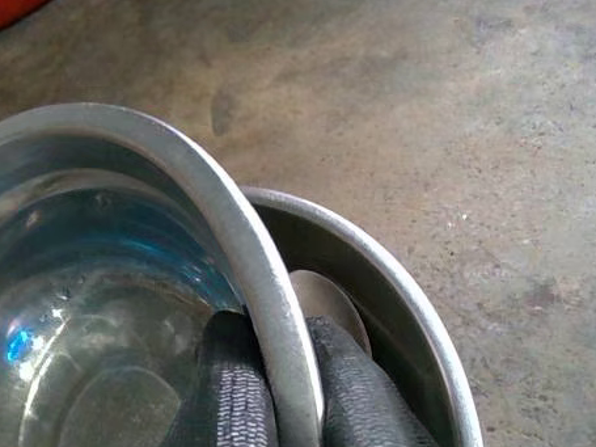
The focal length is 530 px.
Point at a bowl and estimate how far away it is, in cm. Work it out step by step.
Pixel: (316, 240)
Endpoints: (372, 350), (431, 304)
Size in the image = √((431 − 372)² + (350 − 304)²) = 75 px
Actual size ≈ 2.1 cm
Depth = focal length × actual size / size in the image = 530 × 2.1 / 75 = 14.8 cm
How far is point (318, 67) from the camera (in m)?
0.234
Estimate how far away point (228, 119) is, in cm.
23.9
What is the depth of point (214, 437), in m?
0.061
